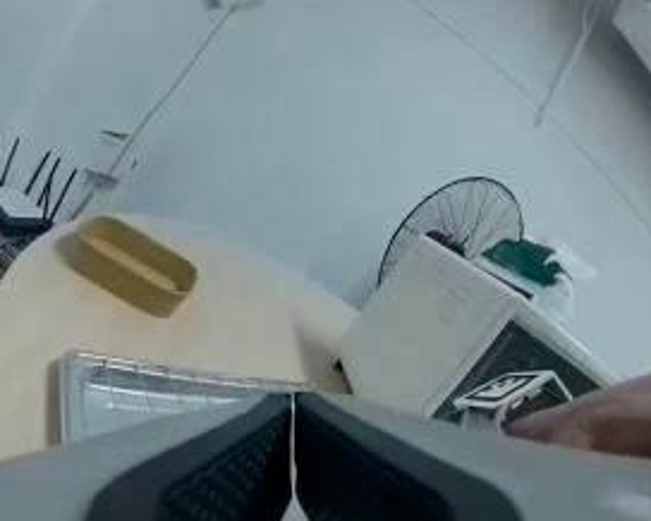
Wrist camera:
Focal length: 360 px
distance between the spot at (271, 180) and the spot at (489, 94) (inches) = 51
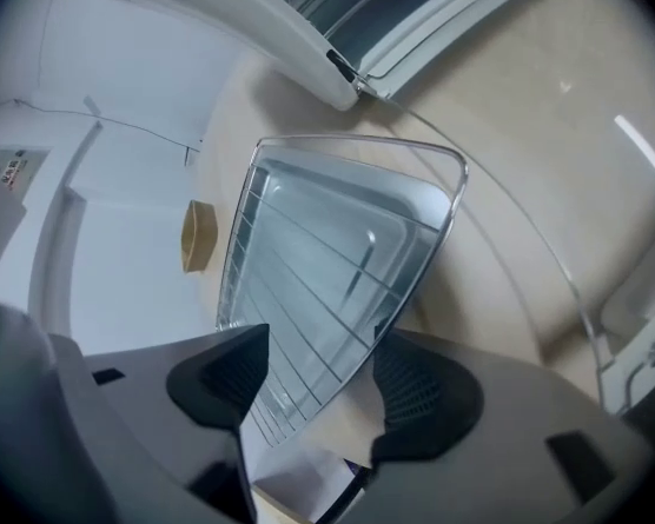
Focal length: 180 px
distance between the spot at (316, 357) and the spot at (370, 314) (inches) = 3
